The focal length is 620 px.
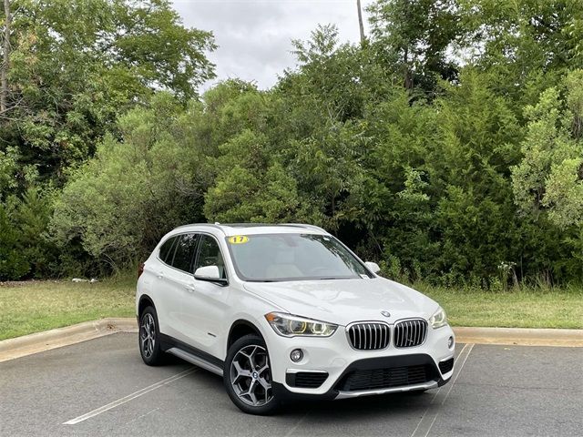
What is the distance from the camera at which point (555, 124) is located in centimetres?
1288

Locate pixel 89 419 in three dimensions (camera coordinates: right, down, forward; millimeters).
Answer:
(-1837, 1829, 5641)

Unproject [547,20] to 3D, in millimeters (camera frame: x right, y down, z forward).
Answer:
(7803, -6051, 18922)

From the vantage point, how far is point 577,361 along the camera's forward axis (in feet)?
23.9

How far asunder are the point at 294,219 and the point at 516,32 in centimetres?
869

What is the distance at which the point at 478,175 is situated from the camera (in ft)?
44.4

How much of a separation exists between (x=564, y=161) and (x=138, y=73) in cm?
2631

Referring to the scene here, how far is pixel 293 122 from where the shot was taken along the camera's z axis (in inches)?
544

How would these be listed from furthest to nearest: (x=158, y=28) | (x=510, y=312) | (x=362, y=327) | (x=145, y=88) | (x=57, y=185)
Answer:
(x=158, y=28)
(x=145, y=88)
(x=57, y=185)
(x=510, y=312)
(x=362, y=327)

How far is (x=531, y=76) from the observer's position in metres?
14.2

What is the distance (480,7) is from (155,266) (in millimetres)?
17672

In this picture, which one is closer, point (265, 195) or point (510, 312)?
point (510, 312)

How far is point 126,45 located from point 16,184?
745 inches

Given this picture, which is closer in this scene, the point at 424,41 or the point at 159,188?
the point at 159,188

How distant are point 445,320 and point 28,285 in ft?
44.9

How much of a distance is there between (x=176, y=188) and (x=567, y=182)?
8405mm

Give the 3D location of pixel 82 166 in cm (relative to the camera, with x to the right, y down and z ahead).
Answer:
(-607, -152, 1800)

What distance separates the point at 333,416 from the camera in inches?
217

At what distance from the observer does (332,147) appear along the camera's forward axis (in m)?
13.4

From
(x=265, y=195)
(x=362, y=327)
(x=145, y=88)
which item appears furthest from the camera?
(x=145, y=88)

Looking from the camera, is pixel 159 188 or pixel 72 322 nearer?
pixel 72 322

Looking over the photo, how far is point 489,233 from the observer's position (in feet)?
43.1

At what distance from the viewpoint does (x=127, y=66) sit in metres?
35.1
